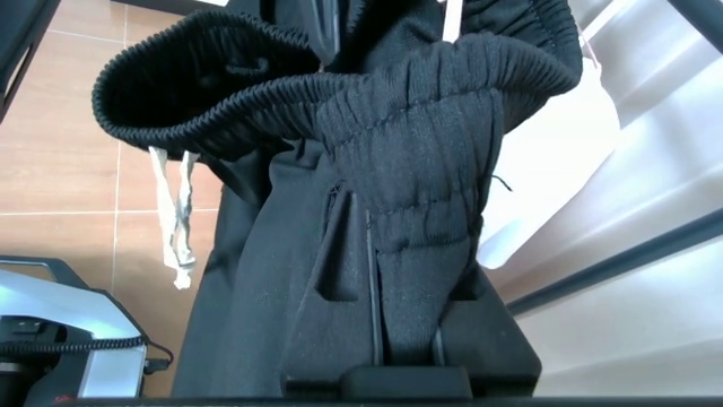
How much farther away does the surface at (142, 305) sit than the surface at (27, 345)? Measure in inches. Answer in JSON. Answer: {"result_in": 12.6}
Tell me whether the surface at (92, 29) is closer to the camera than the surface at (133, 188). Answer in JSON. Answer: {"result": false}
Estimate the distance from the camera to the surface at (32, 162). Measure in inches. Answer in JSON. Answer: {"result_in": 41.4}
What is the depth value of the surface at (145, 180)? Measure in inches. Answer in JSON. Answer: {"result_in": 46.4}
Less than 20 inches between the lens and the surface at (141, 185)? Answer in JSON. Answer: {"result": false}
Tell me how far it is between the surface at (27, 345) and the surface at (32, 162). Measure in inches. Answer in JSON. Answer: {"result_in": 24.6}
